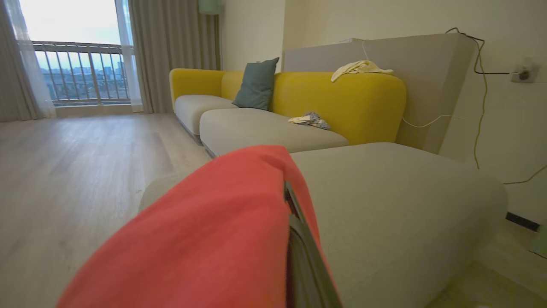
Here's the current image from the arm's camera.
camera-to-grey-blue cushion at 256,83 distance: 6.0 feet
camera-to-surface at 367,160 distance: 2.4 feet
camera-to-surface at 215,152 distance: 4.8 feet
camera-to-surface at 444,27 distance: 3.9 feet
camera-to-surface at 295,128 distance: 3.8 feet
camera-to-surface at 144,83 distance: 10.7 feet
